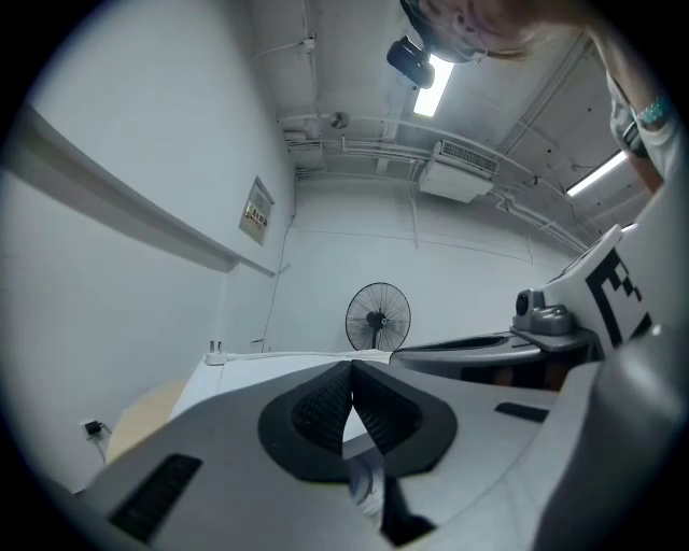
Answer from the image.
[INFO] less depth (point (376, 271) vs point (214, 334)): point (214, 334)
[INFO] distance camera to point (383, 284) (metres): 1.8
[INFO] camera range to point (309, 266) (metres): 2.0
